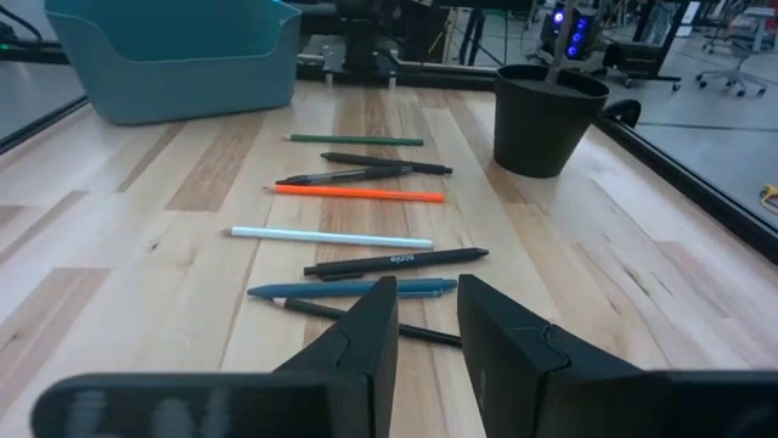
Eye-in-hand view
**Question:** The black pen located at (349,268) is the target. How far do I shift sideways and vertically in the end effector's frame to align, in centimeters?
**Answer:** 4.1 cm left / 7.9 cm down

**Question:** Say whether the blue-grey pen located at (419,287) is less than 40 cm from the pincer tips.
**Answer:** yes

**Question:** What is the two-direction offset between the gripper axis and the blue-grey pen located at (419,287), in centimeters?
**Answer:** 1.0 cm right / 8.8 cm down

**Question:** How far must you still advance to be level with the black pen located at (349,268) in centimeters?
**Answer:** ~16.5 cm

